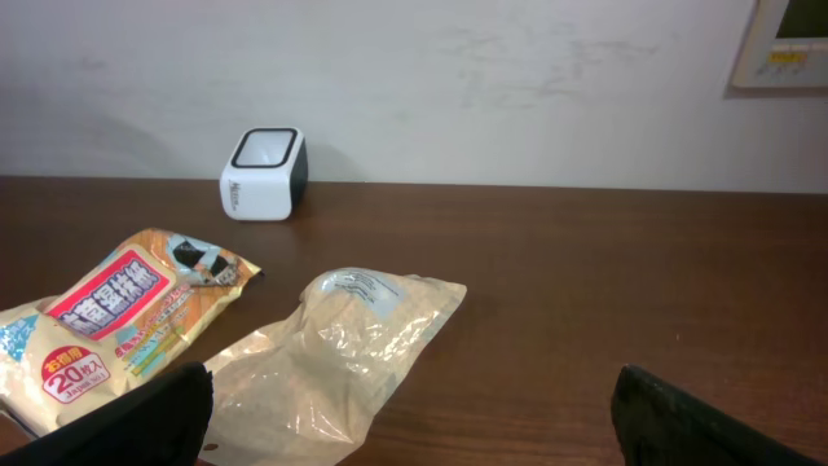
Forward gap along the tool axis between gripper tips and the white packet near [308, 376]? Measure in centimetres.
I'd say 14.8 centimetres.
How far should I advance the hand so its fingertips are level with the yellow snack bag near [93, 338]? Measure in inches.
I'd say 6.6 inches.
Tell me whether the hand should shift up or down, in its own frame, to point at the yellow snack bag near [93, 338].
You'd move down.
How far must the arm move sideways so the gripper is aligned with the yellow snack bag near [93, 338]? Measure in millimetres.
About 230 millimetres left, I think.
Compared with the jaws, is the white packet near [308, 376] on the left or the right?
From what I can see, left.
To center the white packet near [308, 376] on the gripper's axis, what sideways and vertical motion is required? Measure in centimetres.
The gripper should go 7.1 centimetres left and 13.8 centimetres down.
